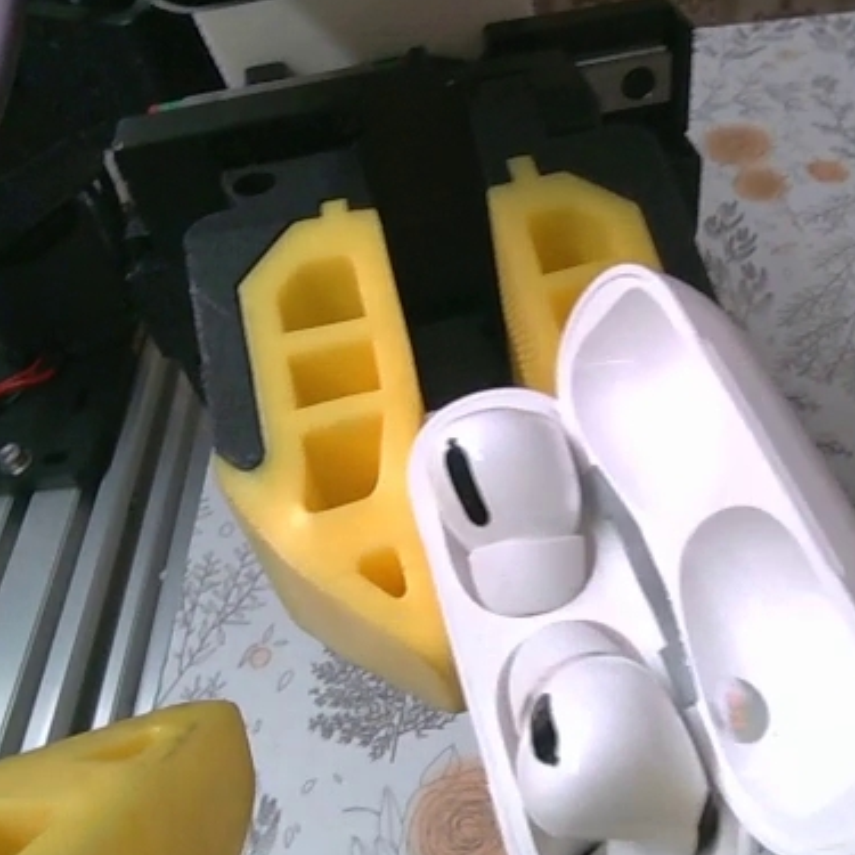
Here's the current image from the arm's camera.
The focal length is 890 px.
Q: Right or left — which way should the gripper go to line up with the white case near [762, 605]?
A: Right.
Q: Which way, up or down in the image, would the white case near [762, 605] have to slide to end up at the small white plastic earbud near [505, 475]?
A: Up.
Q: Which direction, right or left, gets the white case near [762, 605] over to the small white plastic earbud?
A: Left.
